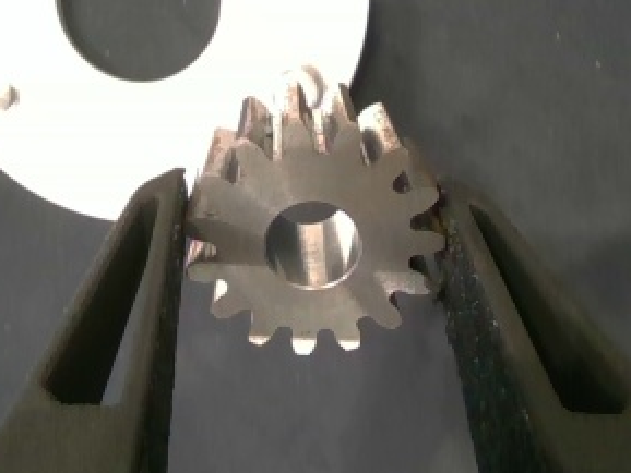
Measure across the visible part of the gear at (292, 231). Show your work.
Real size ~ 3.8 cm
Endpoints: (215, 285), (409, 152)
Size in pixels = sqrt((409 - 215)**2 + (285 - 152)**2) = 235 px
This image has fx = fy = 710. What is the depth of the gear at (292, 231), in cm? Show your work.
Depth = focal length * real size / size in pixels = 710 * 3.8 / 235 = 11.5 cm
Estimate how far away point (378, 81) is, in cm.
22.3
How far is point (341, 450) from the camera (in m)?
0.26
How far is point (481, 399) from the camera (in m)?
0.10
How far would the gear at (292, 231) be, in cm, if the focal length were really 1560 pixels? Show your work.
Depth = focal length * real size / size in pixels = 1560 * 3.8 / 235 = 25.2 cm
